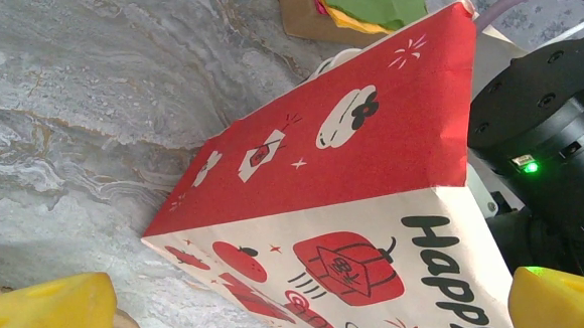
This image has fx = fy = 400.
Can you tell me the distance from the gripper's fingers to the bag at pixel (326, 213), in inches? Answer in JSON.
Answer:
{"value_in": 2.1}
